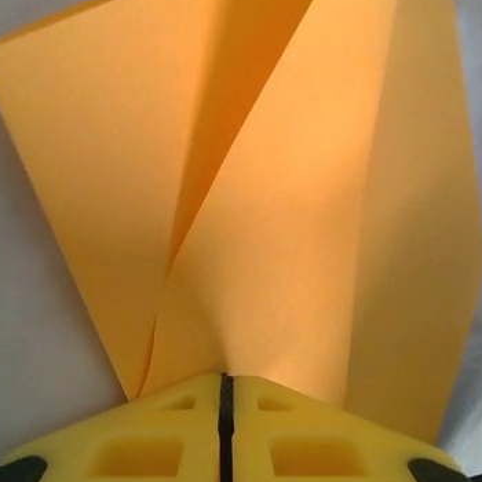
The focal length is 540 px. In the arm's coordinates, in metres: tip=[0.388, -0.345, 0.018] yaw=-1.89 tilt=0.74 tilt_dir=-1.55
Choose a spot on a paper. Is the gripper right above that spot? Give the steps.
Paper: at (342, 214)
Spot straight below the gripper: (218, 396)
Gap right in the image ~ 0.028 m
Gap up in the image ~ 0.029 m
Image right, in the arm's axes = (cos(yaw), sin(yaw)) = (cos(-1.89), sin(-1.89)) = (-0.314, -0.949)
Image up, in the arm's axes = (-sin(yaw), cos(yaw)) = (0.949, -0.314)
Move = gap right * image right + gap up * image up = 0.028 * (-0.314, -0.949) + 0.029 * (0.949, -0.314) = (0.019, -0.036) m
Target = tip + move = (0.388, -0.345) + (0.019, -0.036) = (0.407, -0.381) m
Distance to move = sqrt(0.019**2 + (-0.036)**2) = 0.041 m
Lined up (within 0.02 m)? 0.041 >= 0.02, so no
